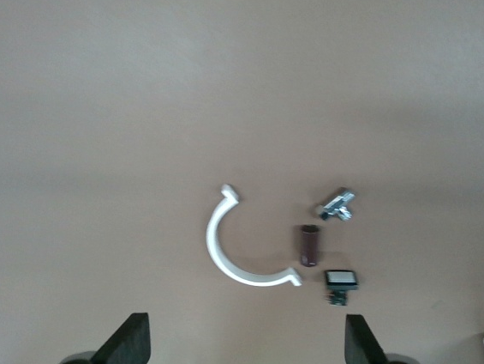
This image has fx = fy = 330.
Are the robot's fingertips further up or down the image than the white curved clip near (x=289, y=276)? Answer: Down
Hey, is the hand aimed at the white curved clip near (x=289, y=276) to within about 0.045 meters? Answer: No
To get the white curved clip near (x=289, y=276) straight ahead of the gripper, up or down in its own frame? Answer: Down
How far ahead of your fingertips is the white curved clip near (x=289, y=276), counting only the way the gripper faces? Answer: 37.3 centimeters
